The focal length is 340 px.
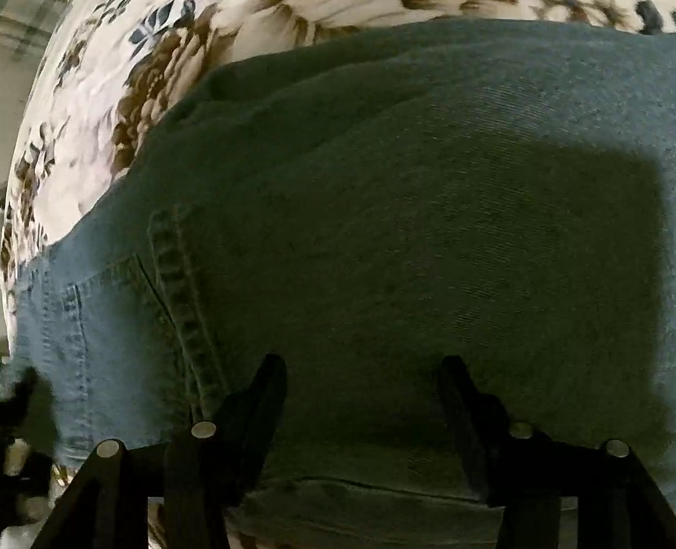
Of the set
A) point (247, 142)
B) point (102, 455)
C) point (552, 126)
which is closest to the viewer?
point (102, 455)

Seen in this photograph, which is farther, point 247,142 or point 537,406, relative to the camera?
point 247,142

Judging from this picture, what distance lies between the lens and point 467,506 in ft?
0.293

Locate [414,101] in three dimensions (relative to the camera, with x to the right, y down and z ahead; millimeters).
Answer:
(24, -56, 99)

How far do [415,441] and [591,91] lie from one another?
13.1 cm

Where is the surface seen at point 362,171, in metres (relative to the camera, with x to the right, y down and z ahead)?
(0.007, -0.032, 0.103)

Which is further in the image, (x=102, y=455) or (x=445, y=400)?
(x=445, y=400)

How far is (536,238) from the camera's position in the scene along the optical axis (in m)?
0.087

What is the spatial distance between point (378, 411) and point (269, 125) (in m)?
0.105

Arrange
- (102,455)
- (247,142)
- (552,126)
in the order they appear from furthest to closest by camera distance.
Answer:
(247,142), (552,126), (102,455)

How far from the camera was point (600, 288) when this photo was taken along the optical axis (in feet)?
0.262

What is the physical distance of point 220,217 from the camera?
11.9 centimetres

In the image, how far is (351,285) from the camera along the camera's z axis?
0.104m

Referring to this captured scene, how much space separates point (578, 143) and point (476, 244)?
4.8cm

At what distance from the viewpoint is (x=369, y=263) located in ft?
0.336

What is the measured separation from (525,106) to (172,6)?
29.9 cm

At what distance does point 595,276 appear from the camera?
0.081 meters

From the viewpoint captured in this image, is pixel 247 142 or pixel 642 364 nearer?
pixel 642 364

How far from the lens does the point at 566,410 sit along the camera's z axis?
0.081 metres

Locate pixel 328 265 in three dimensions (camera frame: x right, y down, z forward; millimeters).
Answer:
(-3, -3, 107)

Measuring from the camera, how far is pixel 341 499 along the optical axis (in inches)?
3.99

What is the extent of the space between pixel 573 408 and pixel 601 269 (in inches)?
1.70

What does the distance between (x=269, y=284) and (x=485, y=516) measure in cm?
11.0
